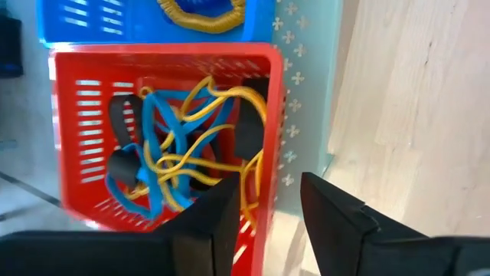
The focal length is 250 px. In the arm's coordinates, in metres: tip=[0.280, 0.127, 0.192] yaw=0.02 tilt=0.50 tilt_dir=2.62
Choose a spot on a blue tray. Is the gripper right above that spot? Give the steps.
Blue tray: pixel (75, 21)
Where the gripper would land: (297, 164)
Error right in the image ≈ -0.142 m
Error up in the image ≈ 0.095 m
Image right, in the arm's axes = (cos(yaw), sin(yaw)) = (cos(0.02), sin(0.02)) = (1.000, 0.020)
Image up, in the arm's axes = (-sin(yaw), cos(yaw)) = (-0.020, 1.000)
Move = error right * image right + error up * image up = -0.142 * (1.000, 0.020) + 0.095 * (-0.020, 1.000) = (-0.144, 0.092) m
Target = tip + move = (0.280, 0.127) + (-0.144, 0.092) = (0.136, 0.219) m
Length of the move = sqrt((-0.144)^2 + 0.092^2) = 0.171 m
Lined up (within 0.02 m)? 0.171 >= 0.02, so no
